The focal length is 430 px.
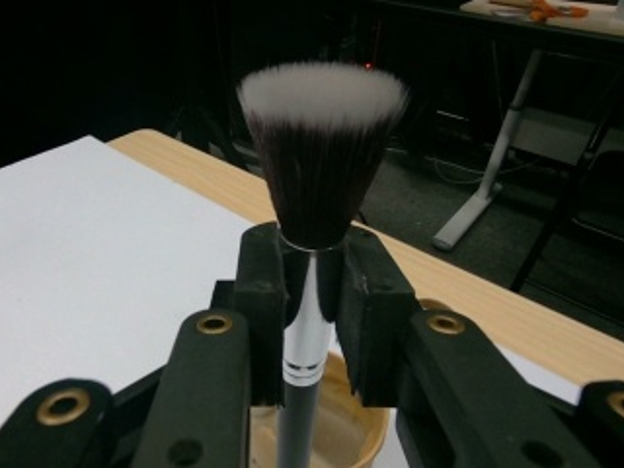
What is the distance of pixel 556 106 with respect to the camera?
1.684m

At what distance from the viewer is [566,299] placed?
1.360m

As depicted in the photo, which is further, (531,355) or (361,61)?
(361,61)

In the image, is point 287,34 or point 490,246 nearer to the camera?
point 490,246

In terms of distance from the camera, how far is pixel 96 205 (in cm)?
48.3

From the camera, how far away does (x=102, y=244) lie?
0.432m

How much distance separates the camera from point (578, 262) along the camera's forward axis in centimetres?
150.2

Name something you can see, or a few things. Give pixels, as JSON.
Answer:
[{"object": "brush", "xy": [320, 147]}]

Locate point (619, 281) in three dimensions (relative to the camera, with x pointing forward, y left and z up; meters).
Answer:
(1.440, -0.969, -0.152)

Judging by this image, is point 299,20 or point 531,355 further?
point 299,20

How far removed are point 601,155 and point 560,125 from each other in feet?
1.103

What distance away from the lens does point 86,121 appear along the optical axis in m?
1.161

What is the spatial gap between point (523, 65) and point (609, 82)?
0.930 feet

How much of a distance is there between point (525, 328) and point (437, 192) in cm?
144.6

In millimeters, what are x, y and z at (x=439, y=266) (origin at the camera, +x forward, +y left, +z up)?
(474, -137, -35)

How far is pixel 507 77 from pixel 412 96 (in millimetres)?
408

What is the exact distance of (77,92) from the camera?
1105 mm

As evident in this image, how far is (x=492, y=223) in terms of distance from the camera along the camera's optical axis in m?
1.646
